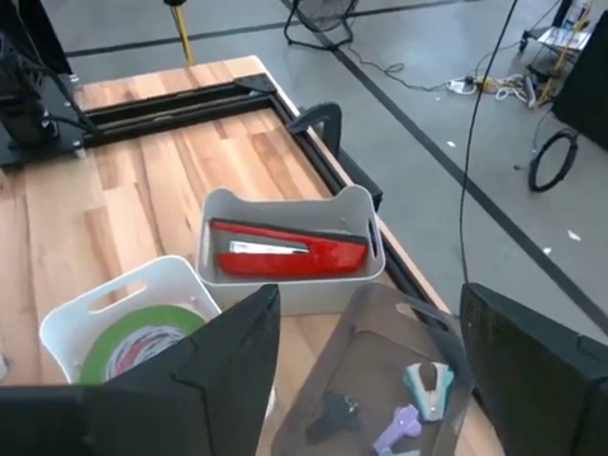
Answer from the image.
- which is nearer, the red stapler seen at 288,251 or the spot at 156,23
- The red stapler seen at 288,251.
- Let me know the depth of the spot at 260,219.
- ~1.7 feet.
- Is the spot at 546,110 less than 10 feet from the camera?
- Yep.
